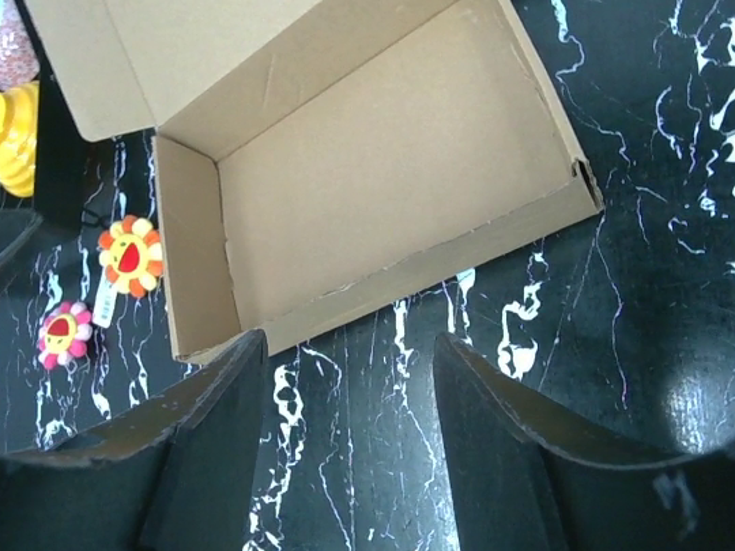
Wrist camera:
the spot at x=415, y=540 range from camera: 33.3 cm
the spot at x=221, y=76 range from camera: 36.7 cm
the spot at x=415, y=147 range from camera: 36.0 cm
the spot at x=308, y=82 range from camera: 39.0 cm
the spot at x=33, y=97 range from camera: 50.8 cm
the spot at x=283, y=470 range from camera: 38.5 cm
